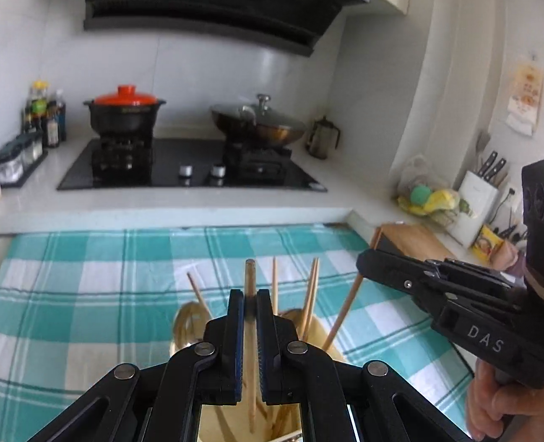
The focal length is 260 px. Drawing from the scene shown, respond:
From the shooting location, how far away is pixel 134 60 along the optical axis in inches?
28.73

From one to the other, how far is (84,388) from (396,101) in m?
1.110

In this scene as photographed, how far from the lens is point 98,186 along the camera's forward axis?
0.498 metres

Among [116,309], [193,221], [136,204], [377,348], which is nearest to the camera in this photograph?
[116,309]

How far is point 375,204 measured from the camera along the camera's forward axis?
819 millimetres

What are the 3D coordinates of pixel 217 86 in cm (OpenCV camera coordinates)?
(-20.9, -54.5, 92.9)

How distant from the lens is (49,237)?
389 mm

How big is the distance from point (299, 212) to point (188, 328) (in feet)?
1.636

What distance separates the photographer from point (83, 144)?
708 mm

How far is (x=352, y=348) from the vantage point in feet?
1.273

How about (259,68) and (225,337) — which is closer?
(225,337)

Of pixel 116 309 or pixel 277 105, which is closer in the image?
pixel 116 309

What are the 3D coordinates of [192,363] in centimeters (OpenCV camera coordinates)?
(-2.3, 4.3, 6.7)

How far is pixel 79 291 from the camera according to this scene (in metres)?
0.329

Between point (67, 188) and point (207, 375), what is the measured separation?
61.2 cm

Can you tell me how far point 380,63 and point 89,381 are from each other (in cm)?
121.7

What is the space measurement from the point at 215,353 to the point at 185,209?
1.591ft

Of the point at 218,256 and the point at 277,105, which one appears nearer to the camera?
the point at 218,256

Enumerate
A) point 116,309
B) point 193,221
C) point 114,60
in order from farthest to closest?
point 114,60 → point 193,221 → point 116,309

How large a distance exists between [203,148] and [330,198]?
18.42 inches

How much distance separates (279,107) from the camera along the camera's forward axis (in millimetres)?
1081

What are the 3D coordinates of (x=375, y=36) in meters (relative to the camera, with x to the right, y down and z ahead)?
(0.446, -0.755, 0.805)

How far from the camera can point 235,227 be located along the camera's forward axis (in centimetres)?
59.5
